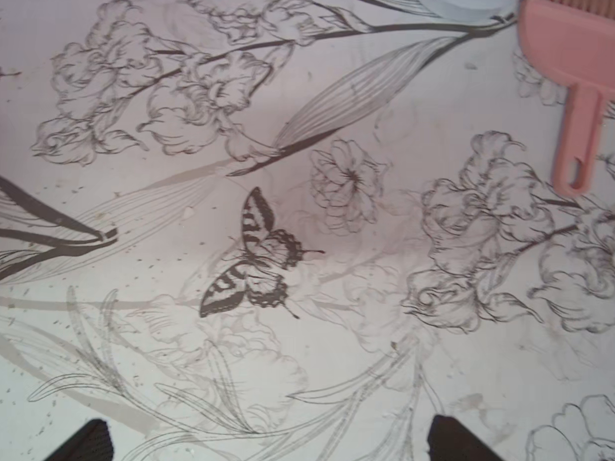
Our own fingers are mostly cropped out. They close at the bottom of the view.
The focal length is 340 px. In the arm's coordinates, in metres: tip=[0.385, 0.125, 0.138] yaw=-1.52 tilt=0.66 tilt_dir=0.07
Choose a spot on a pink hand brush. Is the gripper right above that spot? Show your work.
Pink hand brush: at (605, 15)
Spot straight below the gripper: (273, 371)
Gap right in the image ≈ 0.247 m
Gap up in the image ≈ 0.244 m
Image right, in the arm's axes = (cos(yaw), sin(yaw)) = (cos(-1.52), sin(-1.52)) = (0.051, -0.999)
Image up, in the arm's axes = (-sin(yaw), cos(yaw)) = (0.999, 0.051)
Move = gap right · image right + gap up · image up = 0.247 · (0.051, -0.999) + 0.244 · (0.999, 0.051) = (0.256, -0.234) m
New position = tip + move = (0.385, 0.125) + (0.256, -0.234) = (0.641, -0.109) m
Length of the move = √(0.256² + (-0.234)²) = 0.347 m
Lined up (within 0.02 m)? 0.347 ≥ 0.02, so no
